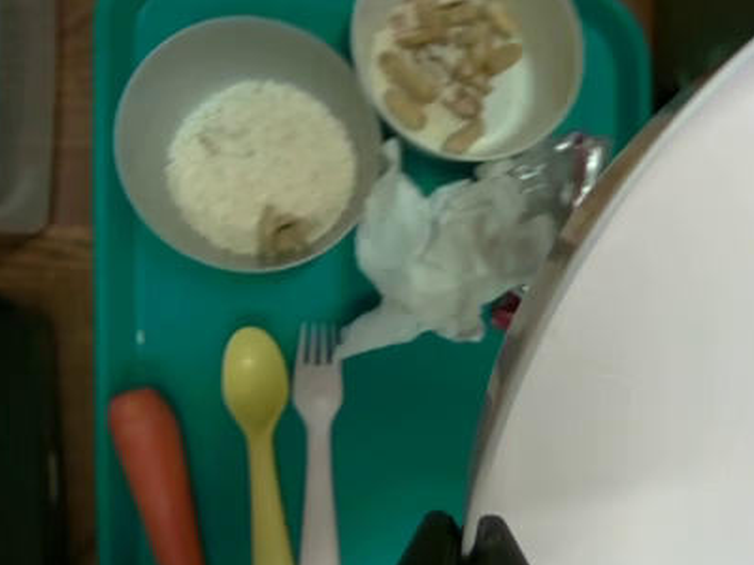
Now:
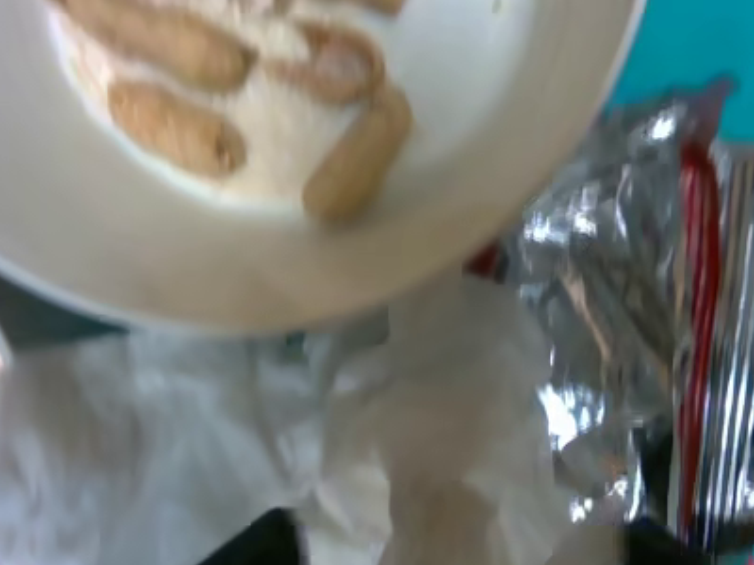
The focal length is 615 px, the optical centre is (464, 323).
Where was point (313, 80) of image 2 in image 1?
[455, 108]
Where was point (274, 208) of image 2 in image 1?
[431, 145]
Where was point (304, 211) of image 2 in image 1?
[440, 150]
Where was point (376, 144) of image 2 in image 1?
[471, 134]
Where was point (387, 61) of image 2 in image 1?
[481, 108]
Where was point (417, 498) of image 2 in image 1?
[489, 223]
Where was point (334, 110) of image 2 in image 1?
[460, 120]
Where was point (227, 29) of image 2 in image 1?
[430, 84]
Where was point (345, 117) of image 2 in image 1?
[463, 123]
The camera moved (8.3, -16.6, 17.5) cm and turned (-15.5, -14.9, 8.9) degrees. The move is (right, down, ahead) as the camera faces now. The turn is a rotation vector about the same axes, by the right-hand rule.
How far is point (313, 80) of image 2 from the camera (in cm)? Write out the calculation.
Match in image 1: (455, 108)
Lens distortion: small
Corrected for the turn = (455, 108) rotated by (15.5, 14.9, -8.9) degrees = (575, -122)
Disparity in x = 575 − 313 = 262 px
Pixels from centre = 575 − 464 = 111 px
Depth = (focal length × move right − pixels from centre × move ahead) / disparity = (615 × 8.3 − 111 × 17.5) / 262 = (5104.5 − 1942.5) / 262 = 3162 / 262 = 12.1 cm
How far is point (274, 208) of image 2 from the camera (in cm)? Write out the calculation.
Match in image 1: (431, 145)
Lens distortion: small
Corrected for the turn = (431, 145) rotated by (15.5, 14.9, -8.9) degrees = (553, -65)
Disparity in x = 553 − 274 = 279 px
Pixels from centre = 553 − 464 = 89 px
Depth = (focal length × move right − pixels from centre × move ahead) / disparity = (615 × 8.3 − 89 × 17.5) / 279 = (5104.5 − 1557.5) / 279 = 3547 / 279 = 12.7 cm
